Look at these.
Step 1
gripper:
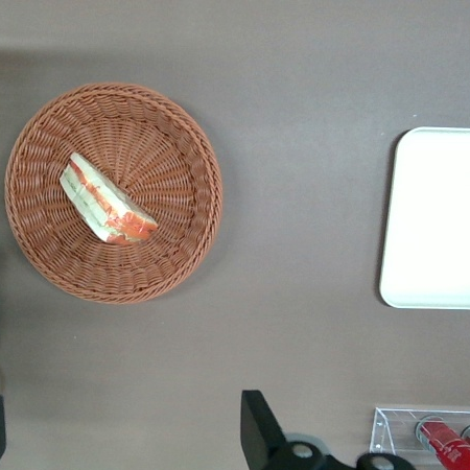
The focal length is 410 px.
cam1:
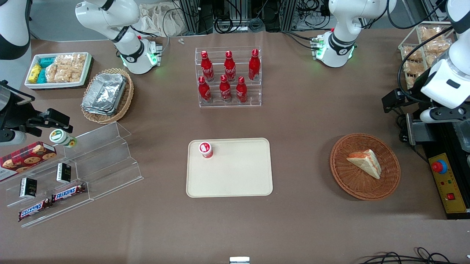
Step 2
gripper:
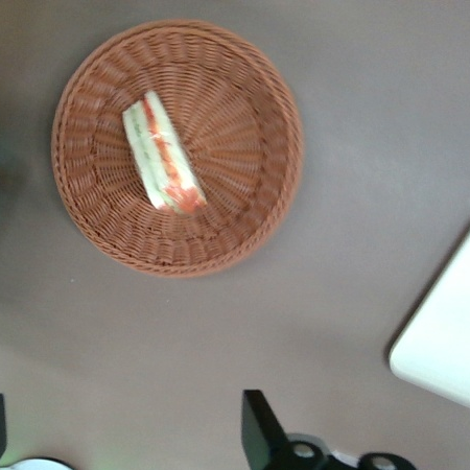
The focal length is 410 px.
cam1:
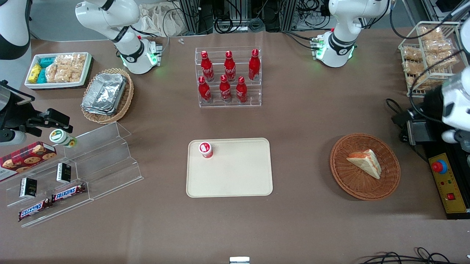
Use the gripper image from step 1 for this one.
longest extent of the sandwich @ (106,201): 14.5 centimeters
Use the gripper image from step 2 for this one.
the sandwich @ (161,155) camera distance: 43.1 centimeters
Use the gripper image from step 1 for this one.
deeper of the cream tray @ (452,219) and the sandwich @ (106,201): The cream tray
